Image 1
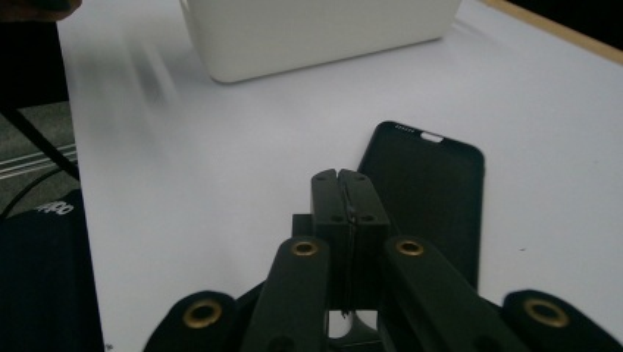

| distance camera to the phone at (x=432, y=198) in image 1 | 0.20 m |
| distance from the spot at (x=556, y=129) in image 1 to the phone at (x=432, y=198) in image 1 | 0.14 m |
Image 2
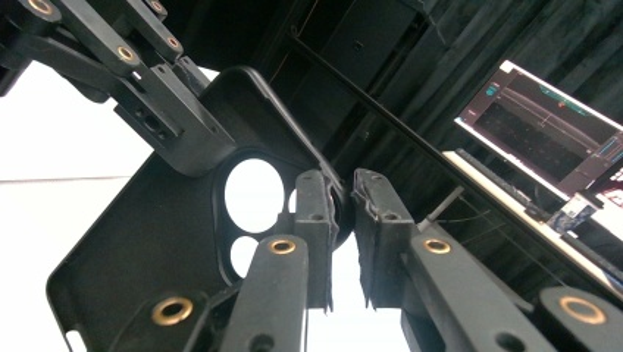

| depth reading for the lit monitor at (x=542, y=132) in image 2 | 1.39 m |
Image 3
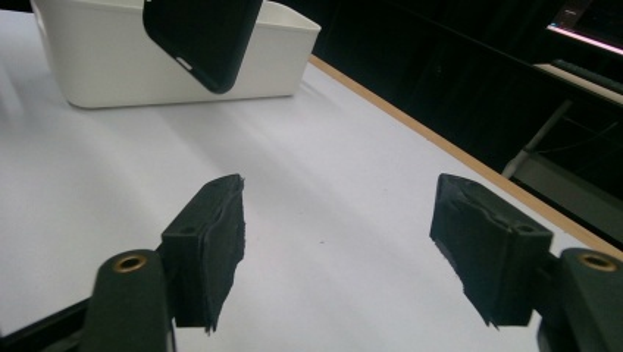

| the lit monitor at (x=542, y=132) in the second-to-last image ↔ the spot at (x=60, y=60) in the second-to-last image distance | 1.70 m |
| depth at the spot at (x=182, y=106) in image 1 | 0.26 m |
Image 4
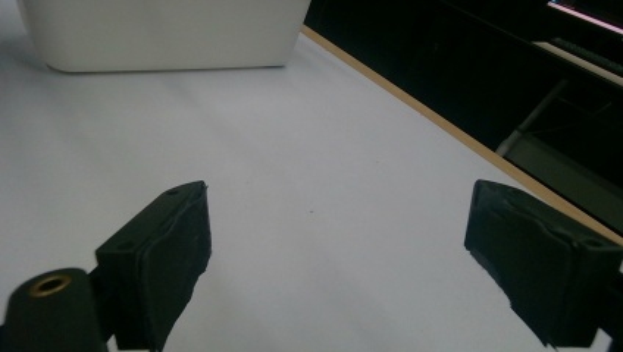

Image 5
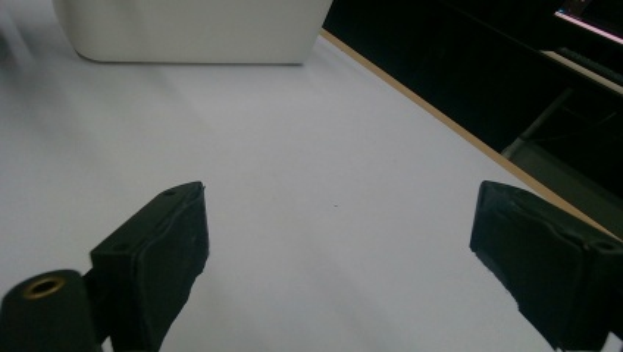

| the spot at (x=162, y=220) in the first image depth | 0.19 m |
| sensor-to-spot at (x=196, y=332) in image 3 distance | 0.17 m |
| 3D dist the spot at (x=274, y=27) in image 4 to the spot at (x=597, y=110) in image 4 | 1.64 m |
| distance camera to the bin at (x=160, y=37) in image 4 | 0.30 m |
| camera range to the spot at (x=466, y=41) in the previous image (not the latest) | 1.43 m |
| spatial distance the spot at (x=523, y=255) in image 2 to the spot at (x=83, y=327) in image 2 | 2.05 m |
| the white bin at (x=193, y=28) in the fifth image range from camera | 0.30 m |
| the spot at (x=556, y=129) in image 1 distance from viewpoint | 0.26 m |
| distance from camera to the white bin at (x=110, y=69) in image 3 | 0.27 m |
